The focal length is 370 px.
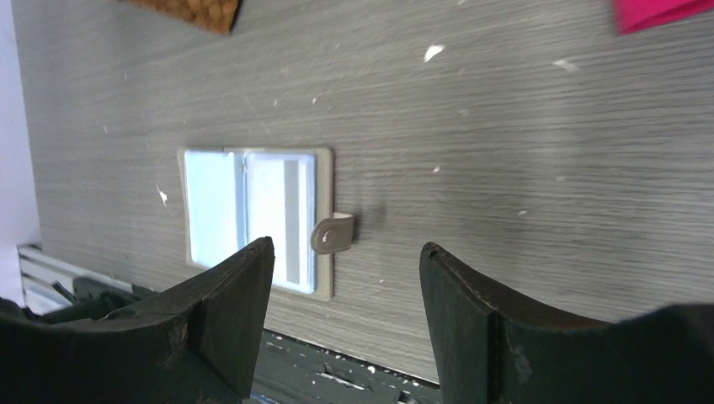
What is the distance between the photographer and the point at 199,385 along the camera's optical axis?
79mm

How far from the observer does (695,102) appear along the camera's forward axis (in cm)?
14.2

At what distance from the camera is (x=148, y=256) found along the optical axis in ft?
1.216

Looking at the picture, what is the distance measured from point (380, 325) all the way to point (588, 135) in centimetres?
15.6

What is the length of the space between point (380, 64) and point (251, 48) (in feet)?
0.357

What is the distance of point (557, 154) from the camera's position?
0.169 meters

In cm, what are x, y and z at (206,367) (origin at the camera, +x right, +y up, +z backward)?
(-3.3, -3.7, -8.3)

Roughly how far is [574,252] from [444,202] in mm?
66

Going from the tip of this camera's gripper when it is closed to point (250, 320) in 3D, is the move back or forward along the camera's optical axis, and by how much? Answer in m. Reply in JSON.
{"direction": "back", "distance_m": 0.032}

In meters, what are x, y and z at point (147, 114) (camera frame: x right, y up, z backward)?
(-0.194, 0.088, -0.342)

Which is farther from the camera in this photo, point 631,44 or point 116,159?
point 116,159

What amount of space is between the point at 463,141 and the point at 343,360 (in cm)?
16.6

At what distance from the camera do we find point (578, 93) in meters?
0.162

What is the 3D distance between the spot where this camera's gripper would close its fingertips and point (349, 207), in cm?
8.7

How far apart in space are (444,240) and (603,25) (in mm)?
122

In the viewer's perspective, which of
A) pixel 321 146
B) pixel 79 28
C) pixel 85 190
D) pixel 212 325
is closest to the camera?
pixel 212 325

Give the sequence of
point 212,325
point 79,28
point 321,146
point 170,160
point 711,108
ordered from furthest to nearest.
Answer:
point 79,28 > point 170,160 > point 321,146 > point 711,108 > point 212,325

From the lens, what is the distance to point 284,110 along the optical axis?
9.99 inches

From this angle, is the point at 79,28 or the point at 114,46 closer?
the point at 114,46

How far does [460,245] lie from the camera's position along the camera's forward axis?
0.651 ft

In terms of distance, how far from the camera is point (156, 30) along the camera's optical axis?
322 millimetres

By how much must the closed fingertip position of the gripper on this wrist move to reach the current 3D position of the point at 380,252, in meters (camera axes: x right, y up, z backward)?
(0.021, -0.010, -0.076)

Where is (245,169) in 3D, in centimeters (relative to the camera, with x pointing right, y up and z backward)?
(-7.9, 2.7, -26.8)

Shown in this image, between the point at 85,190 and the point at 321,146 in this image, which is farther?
the point at 85,190

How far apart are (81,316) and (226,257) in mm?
218

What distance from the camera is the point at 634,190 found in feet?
0.510

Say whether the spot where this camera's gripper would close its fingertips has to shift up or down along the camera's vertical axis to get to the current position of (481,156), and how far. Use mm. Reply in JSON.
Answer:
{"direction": "up", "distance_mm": 44}
